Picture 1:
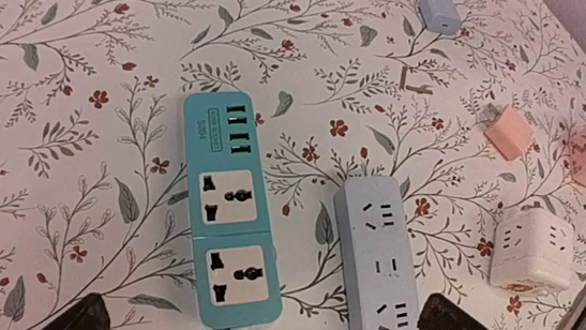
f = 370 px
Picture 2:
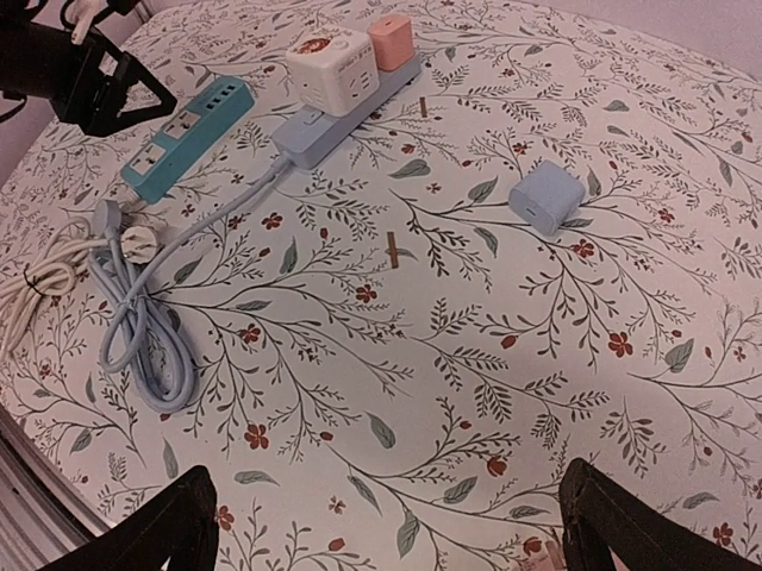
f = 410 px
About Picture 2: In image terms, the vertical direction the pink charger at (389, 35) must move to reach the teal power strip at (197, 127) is down.
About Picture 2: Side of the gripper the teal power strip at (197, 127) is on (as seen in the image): left
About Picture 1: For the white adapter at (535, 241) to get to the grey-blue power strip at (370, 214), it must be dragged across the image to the left.
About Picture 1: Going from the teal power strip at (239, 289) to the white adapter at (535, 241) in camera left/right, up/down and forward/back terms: 22 cm right, 1 cm up and 2 cm forward.
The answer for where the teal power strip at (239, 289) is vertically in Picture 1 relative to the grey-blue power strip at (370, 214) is down.
